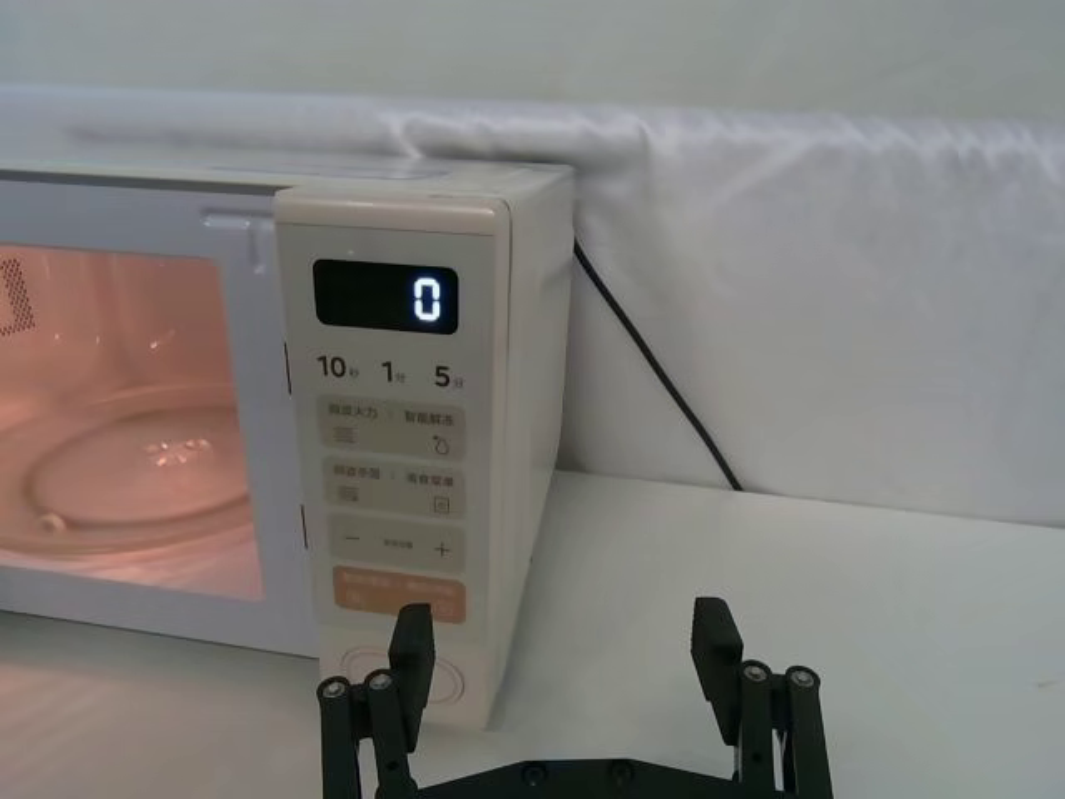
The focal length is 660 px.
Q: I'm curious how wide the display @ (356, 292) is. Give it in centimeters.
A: 2 cm.
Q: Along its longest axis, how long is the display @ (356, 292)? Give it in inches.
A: 2 in.
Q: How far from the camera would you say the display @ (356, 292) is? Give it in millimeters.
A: 232 mm.
